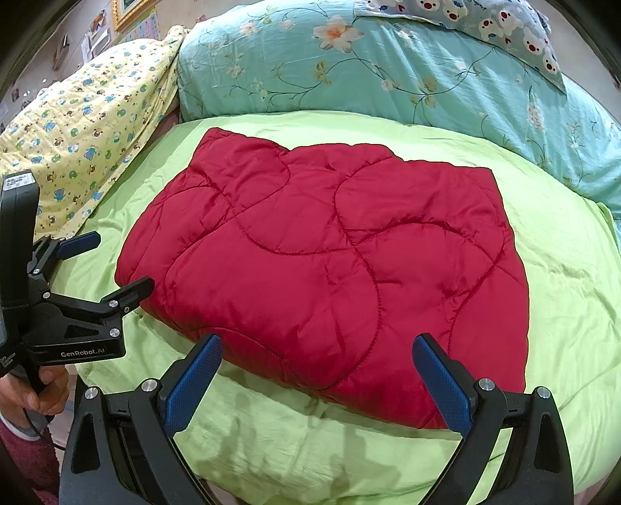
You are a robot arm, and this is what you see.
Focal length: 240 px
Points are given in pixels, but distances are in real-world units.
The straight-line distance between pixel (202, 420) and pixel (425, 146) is 59.4 centimeters.
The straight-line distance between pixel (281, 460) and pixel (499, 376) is 20.6 centimeters.
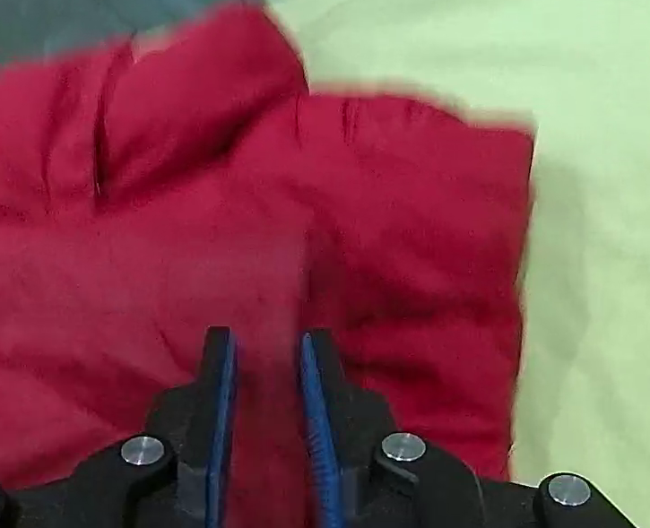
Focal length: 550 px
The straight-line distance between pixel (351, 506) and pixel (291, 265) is 9.0 centimeters.
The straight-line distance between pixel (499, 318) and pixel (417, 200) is 4.8 centimeters.
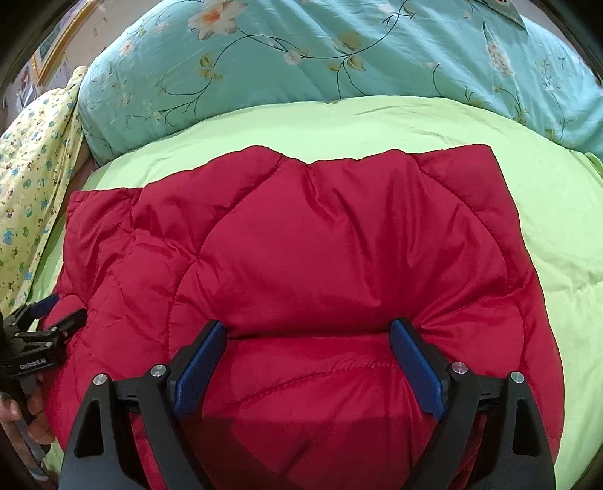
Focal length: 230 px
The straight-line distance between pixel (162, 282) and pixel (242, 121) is 34.8 centimeters.
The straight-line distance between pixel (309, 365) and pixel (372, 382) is 2.8 centimeters.
